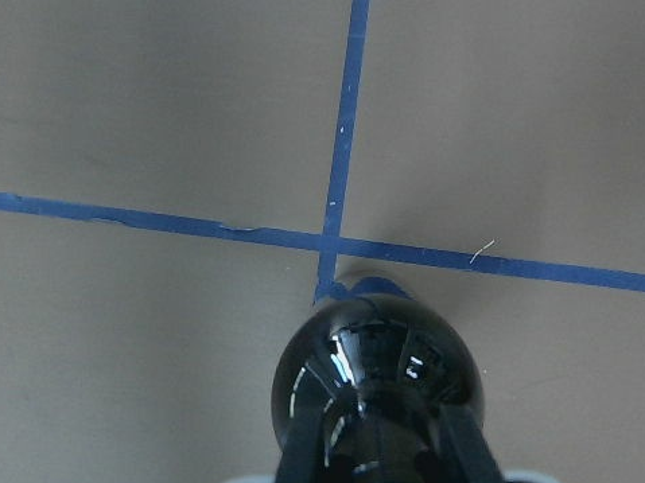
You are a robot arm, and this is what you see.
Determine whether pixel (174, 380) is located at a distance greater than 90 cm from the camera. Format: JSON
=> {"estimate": false}
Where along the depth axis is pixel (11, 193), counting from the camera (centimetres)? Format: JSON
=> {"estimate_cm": 38.1}
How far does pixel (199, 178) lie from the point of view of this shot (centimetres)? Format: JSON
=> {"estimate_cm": 36.9}
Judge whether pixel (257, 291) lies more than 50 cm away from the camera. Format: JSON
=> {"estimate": false}
